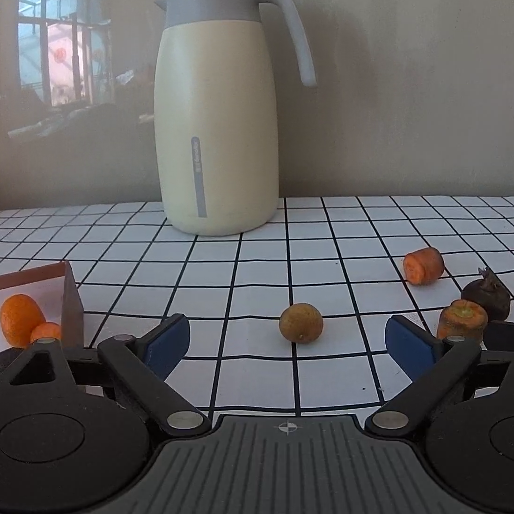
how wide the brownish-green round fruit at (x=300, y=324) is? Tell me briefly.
roughly 28 mm
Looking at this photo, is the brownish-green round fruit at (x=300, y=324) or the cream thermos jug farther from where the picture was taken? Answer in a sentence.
It's the cream thermos jug.
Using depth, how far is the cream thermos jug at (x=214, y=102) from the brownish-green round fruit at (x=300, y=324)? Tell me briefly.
213 mm or so.
